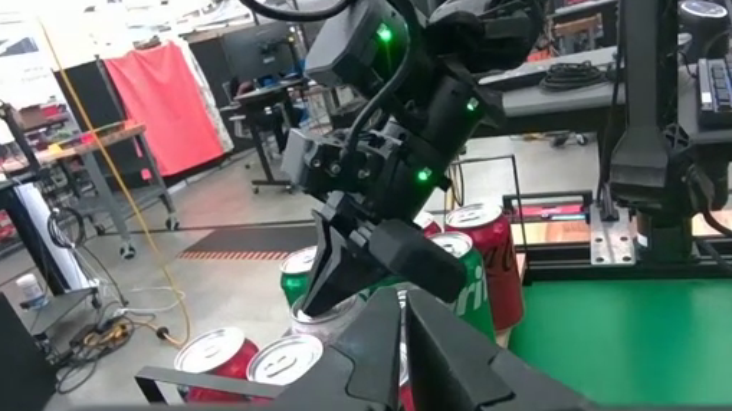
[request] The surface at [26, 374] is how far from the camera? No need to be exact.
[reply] 2076 millimeters
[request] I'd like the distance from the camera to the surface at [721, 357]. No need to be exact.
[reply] 426 millimeters
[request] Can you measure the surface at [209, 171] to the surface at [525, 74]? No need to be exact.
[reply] 5169 millimeters
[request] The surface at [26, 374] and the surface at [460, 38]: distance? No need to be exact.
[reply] 2562 millimeters
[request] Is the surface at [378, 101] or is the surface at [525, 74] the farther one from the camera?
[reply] the surface at [525, 74]
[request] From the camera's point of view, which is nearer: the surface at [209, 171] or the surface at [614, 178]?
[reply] the surface at [614, 178]
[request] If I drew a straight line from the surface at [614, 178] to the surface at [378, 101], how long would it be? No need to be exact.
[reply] 372 millimeters
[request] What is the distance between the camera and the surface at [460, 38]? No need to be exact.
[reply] 318 millimeters
